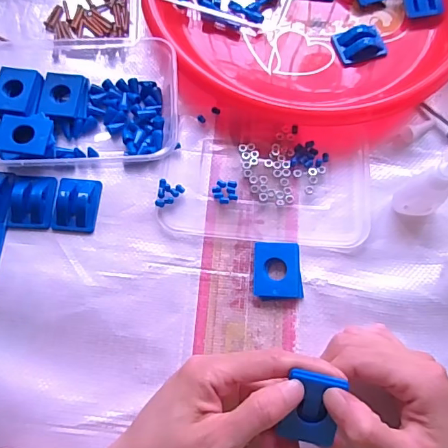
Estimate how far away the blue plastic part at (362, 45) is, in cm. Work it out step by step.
Edge pixels: (336, 54), (381, 37)
True size ≈ 4.4 cm
Size in pixels = sqrt((381 - 336)^2 + (54 - 37)^2) = 48 px
Focal length ≈ 460 px
Distance from the camera = focal length * true size / size in pixels = 460 * 4.4 / 48 = 42.2 cm
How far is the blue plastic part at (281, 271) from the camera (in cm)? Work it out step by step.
Edge pixels: (278, 242), (278, 300)
True size ≈ 4.4 cm
Size in pixels = 300 - 242 = 58 px
Distance from the camera = focal length * true size / size in pixels = 460 * 4.4 / 58 = 34.9 cm
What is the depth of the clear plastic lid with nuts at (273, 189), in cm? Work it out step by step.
Edge pixels: (155, 188), (371, 208)
True size ≈ 17.7 cm
Size in pixels = sqrt((371 - 155)^2 + (208 - 188)^2) = 217 px
Distance from the camera = focal length * true size / size in pixels = 460 * 17.7 / 217 = 37.5 cm
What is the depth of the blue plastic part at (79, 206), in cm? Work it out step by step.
Edge pixels: (81, 179), (72, 233)
True size ≈ 4.3 cm
Size in pixels = sqrt((81 - 72)^2 + (233 - 179)^2) = 55 px
Distance from the camera = focal length * true size / size in pixels = 460 * 4.3 / 55 = 36.0 cm
